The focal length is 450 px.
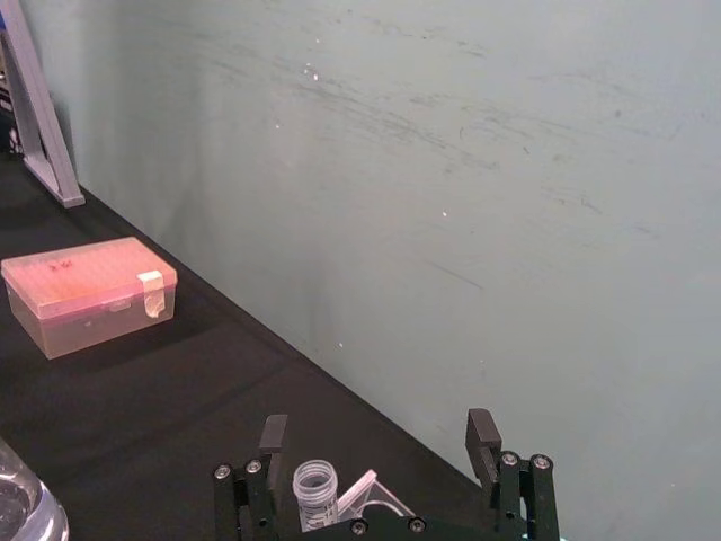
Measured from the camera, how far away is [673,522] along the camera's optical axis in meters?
0.622

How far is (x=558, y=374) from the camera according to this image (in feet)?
2.181

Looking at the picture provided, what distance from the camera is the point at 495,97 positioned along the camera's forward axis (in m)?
0.615

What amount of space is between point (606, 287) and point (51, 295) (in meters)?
0.626

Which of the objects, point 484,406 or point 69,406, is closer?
point 69,406

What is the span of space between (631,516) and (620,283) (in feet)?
1.197

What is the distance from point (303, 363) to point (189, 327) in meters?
0.119

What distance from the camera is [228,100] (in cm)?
95.0

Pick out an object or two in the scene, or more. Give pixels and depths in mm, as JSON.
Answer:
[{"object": "pink tip box", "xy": [88, 290], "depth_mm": 365}, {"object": "test tube", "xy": [314, 490], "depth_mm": 180}]

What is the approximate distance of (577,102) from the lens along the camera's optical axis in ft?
1.822

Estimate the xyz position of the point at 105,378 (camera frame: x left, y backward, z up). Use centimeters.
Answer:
(20.6, -35.8, -8.7)

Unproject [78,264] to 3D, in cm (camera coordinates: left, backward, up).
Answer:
(24.9, -39.1, 0.6)

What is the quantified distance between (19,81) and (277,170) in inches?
17.33

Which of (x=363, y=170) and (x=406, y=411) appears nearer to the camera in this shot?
(x=363, y=170)

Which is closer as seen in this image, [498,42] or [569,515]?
[498,42]

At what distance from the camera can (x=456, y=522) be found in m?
0.312

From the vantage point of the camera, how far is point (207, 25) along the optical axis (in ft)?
3.041

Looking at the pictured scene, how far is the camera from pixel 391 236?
784mm
